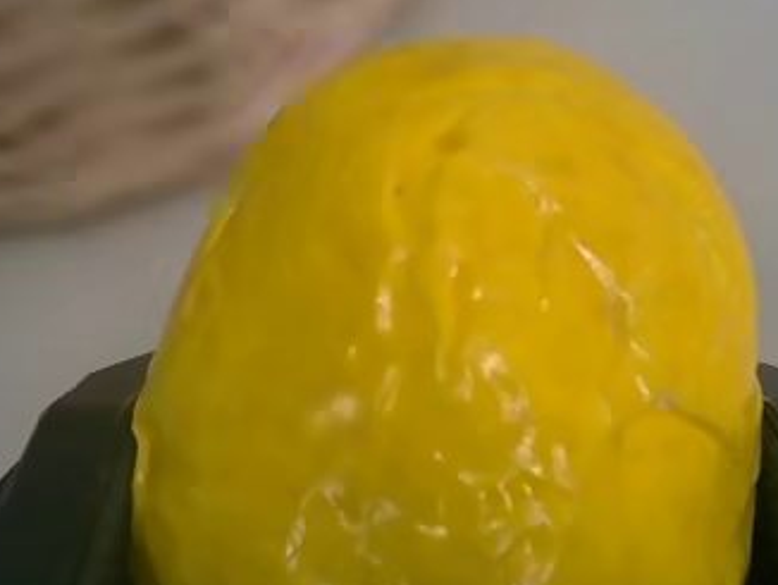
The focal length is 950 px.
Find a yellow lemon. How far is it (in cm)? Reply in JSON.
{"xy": [447, 416], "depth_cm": 5.9}
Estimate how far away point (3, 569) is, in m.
0.06
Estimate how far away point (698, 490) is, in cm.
6.5
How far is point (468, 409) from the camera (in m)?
0.06
